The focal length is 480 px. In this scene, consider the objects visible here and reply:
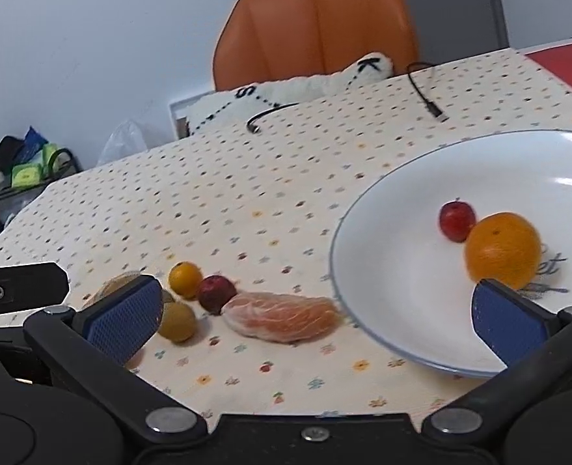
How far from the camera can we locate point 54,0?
5.333ft

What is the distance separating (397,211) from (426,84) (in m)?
0.315

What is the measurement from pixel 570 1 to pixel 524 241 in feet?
4.172

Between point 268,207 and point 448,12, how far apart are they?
62.61 inches

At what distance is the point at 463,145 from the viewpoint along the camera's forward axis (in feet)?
1.031

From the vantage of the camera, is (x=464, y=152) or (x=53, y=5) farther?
(x=53, y=5)

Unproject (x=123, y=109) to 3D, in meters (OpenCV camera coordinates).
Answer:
(-0.670, -0.485, 1.873)

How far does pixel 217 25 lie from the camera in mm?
1697

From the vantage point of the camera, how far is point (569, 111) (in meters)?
0.374

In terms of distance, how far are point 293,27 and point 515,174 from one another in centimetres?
82.4

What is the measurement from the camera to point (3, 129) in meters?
1.915

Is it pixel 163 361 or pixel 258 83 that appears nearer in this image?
pixel 163 361

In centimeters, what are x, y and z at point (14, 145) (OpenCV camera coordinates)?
(-117.9, -33.5, 184.7)

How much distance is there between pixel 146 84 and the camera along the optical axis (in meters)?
1.817

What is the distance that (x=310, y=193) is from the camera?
0.411 metres

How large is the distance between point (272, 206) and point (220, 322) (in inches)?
5.44

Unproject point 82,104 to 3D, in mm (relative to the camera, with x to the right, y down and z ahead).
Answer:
(-859, -508, 1858)

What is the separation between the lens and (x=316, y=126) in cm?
54.4

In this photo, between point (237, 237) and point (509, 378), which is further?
point (237, 237)

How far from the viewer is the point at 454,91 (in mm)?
502

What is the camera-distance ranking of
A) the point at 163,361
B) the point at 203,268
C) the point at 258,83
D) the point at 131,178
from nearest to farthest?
the point at 163,361 → the point at 203,268 → the point at 131,178 → the point at 258,83

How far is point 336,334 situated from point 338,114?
35.2cm

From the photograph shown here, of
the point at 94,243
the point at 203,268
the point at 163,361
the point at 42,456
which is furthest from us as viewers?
the point at 94,243
